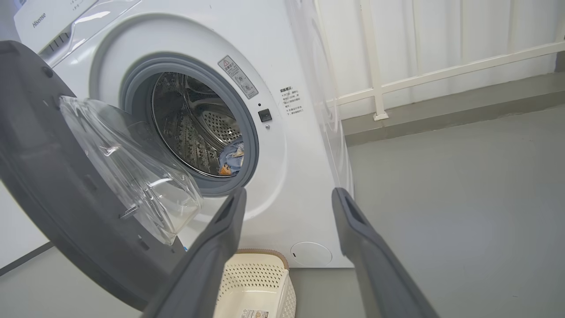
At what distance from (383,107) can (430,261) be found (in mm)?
782

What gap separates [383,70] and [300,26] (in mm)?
874

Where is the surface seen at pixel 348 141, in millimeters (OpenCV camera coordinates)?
(347, -83, 1118)

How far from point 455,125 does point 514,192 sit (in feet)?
1.674

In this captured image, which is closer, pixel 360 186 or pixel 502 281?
pixel 502 281

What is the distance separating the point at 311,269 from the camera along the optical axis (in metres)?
0.585

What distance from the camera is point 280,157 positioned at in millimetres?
436

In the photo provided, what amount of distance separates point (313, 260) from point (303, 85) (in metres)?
0.429

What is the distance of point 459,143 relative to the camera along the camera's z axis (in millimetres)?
865

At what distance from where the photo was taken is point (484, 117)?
3.091 feet

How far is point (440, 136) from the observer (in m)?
0.961

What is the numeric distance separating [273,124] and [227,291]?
1.623ft

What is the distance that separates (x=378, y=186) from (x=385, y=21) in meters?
0.729

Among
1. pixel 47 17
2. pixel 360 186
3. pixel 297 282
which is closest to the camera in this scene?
pixel 47 17

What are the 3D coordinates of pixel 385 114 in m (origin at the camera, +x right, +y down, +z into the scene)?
(0.529, -0.221, 1.092)

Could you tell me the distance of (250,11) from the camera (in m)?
0.304

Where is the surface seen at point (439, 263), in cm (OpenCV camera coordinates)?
(36.6, 24.3, 48.7)

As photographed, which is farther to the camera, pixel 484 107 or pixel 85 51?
pixel 484 107

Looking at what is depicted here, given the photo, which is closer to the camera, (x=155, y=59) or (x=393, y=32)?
(x=155, y=59)

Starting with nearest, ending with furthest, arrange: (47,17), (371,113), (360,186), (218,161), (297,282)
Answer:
(47,17) → (297,282) → (218,161) → (360,186) → (371,113)

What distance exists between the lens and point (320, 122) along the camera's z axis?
1.237 ft

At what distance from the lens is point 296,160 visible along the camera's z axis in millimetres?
411

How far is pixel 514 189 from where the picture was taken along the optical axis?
1.912ft
